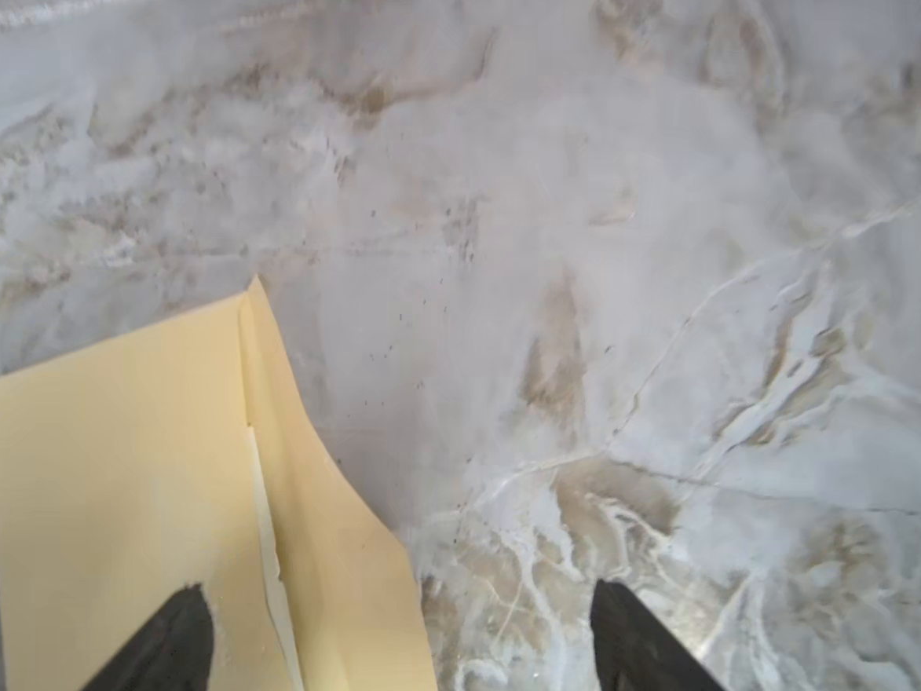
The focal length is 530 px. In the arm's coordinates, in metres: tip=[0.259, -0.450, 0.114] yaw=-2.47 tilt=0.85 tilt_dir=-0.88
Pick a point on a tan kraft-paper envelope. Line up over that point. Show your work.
Tan kraft-paper envelope: pixel (132, 427)
Spot straight below the gripper: (403, 593)
Gap right in the picture ~ -0.105 m
Gap up in the picture ~ 0.054 m
Picture right, in the arm's axes = (cos(yaw), sin(yaw)) = (cos(-2.47), sin(-2.47)) = (-0.783, -0.622)
Picture up, in the arm's axes = (-sin(yaw), cos(yaw)) = (0.622, -0.783)
Move = gap right * picture right + gap up * picture up = -0.105 * (-0.783, -0.622) + 0.054 * (0.622, -0.783) = (0.116, 0.023) m
New position = tip + move = (0.259, -0.450) + (0.116, 0.023) = (0.375, -0.427) m
Distance to move = sqrt(0.116**2 + 0.023**2) = 0.118 m
Lined up already (within 0.02 m)? 0.118 >= 0.02, so no
